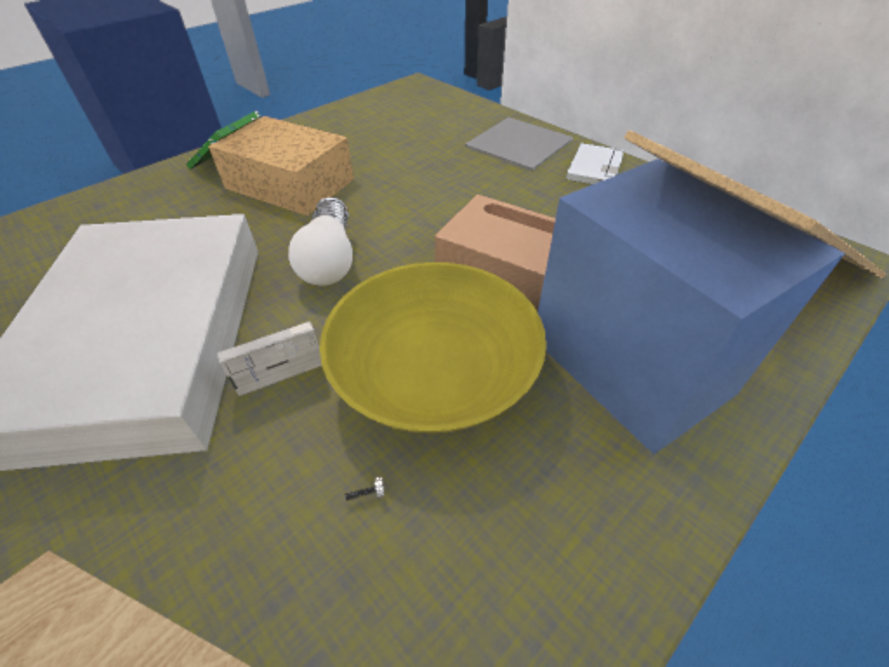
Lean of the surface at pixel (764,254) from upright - 90 deg
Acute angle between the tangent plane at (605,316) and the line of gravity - 0 deg
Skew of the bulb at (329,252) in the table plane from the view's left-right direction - 89 deg
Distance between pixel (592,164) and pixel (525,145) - 7.5 centimeters
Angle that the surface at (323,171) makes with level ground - 90 deg
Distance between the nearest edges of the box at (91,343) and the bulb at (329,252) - 3.3 centimeters
